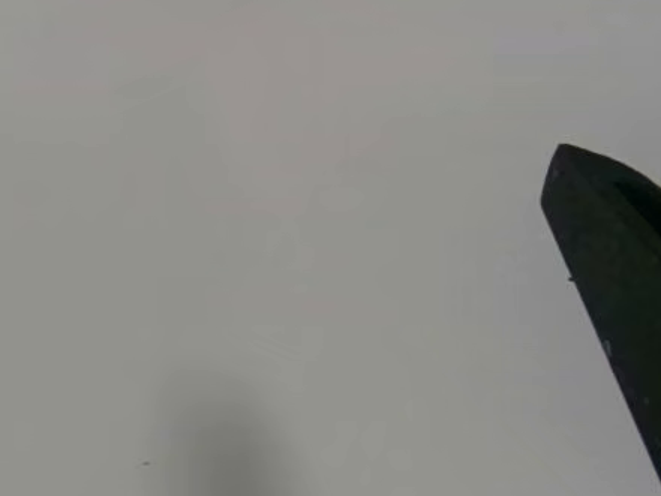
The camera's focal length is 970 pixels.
The spot at (x=35, y=107) sits 26 cm from the camera.
The spot at (x=101, y=388) sits 20 cm from the camera.
In this image, the depth of the spot at (x=567, y=44) is roughly 29 cm.
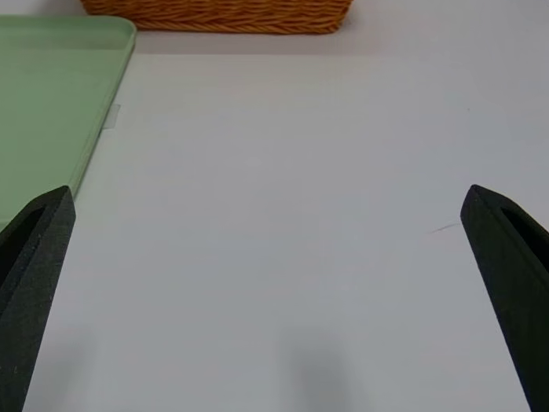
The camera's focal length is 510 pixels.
The spot at (x=62, y=366) sits 20 cm from the camera.
The spot at (x=45, y=15) sits 47 cm from the camera.
In this image, the depth of the spot at (x=366, y=286) is roughly 24 cm.
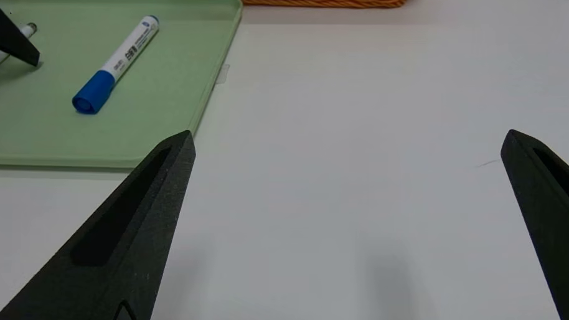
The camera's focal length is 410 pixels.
The spot at (x=455, y=274) sits 20 cm from the camera.
The spot at (x=355, y=71) sits 34 cm from the camera.
In this image, the depth of the spot at (x=243, y=218) is roughly 23 cm.
